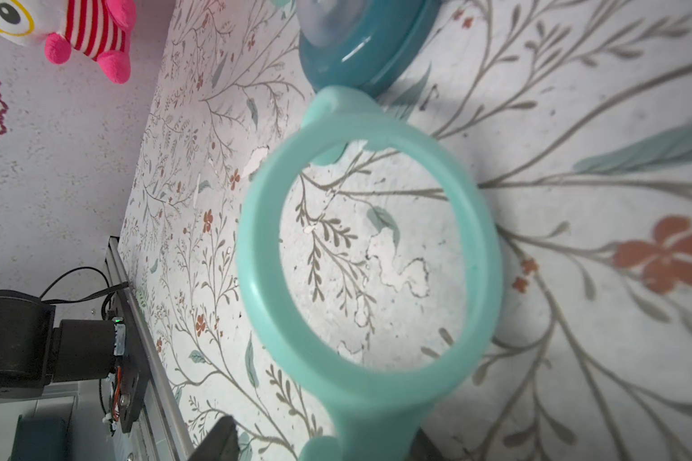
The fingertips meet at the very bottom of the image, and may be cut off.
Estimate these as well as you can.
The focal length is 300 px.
Question: Is the robot's tool lined up with the teal nipple collar seen at 365,42, allowing 5 centimetres of error?
Answer: no

Question: What depth would a depth sensor at the camera report for the teal nipple collar seen at 365,42? Round it.
Answer: approximately 11 centimetres

